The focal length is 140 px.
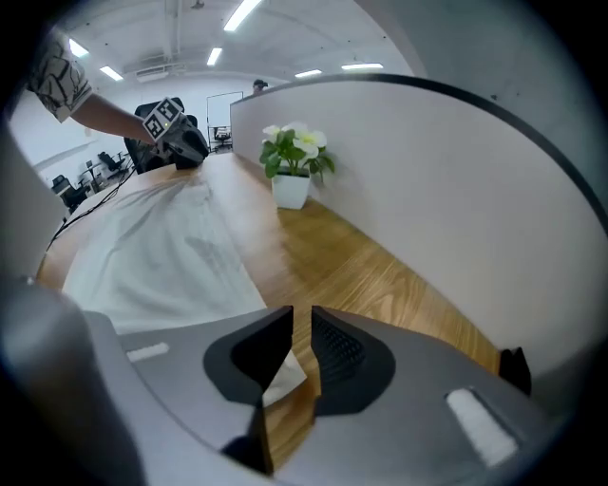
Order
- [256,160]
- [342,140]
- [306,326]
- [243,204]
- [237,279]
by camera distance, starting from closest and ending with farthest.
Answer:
[306,326] → [237,279] → [342,140] → [243,204] → [256,160]

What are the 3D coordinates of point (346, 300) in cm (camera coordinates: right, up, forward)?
(4.8, -7.1, 15.0)

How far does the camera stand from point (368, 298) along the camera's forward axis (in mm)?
154

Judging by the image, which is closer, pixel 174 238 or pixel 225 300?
pixel 225 300

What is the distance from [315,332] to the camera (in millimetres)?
95

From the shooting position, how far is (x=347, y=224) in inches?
10.27

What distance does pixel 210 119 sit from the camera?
2.80 meters

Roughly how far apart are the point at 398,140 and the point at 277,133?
0.550 ft

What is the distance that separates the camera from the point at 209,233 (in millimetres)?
190

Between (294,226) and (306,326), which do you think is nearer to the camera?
(306,326)

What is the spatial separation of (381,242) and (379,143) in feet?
0.51

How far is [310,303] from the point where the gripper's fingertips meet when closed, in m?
0.04

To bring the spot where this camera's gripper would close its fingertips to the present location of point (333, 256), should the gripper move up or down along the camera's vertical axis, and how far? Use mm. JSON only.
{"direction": "up", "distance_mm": 26}

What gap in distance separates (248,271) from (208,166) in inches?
20.05

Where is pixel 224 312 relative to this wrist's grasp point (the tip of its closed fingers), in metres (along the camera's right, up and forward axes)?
(-0.069, -0.019, 0.012)

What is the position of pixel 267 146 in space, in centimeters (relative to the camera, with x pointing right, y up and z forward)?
(-5.5, 13.7, 19.2)

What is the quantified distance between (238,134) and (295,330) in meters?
0.74

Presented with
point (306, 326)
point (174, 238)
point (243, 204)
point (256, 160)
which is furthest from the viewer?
point (256, 160)

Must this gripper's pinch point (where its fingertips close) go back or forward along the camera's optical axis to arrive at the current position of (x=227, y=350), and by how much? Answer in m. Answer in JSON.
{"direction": "back", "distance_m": 0.059}

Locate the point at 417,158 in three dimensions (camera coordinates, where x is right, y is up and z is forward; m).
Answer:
(0.145, 0.100, 0.141)

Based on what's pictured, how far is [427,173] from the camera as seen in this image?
13.9cm

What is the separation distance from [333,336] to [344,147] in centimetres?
25.9

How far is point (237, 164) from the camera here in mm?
475

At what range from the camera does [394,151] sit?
0.16 m

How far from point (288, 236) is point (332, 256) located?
0.235 feet

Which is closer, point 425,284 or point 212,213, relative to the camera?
point 425,284

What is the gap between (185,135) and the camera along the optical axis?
273 millimetres
